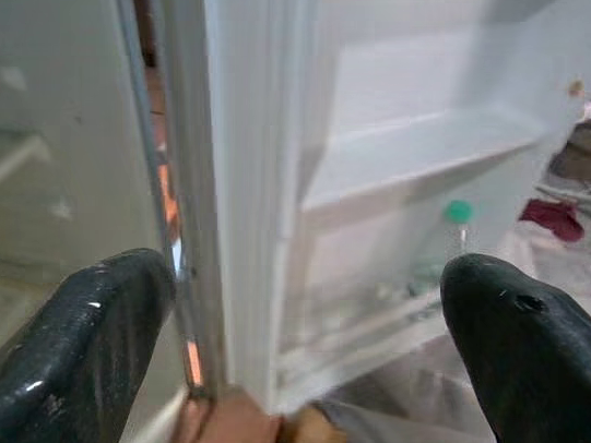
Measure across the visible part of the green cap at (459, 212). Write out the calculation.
True size ~ 3.5 cm
Edge pixels: (445, 212), (472, 212)
Apparent size = 472 - 445 = 27 px
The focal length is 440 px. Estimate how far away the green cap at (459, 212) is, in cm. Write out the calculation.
Depth = focal length * true size / apparent size = 440 * 3.5 / 27 = 57.0 cm
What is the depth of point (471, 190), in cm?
57.7
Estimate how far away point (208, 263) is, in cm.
47.4
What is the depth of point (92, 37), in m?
0.340
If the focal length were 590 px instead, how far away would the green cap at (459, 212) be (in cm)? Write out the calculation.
Depth = focal length * true size / apparent size = 590 * 3.5 / 27 = 76.5 cm
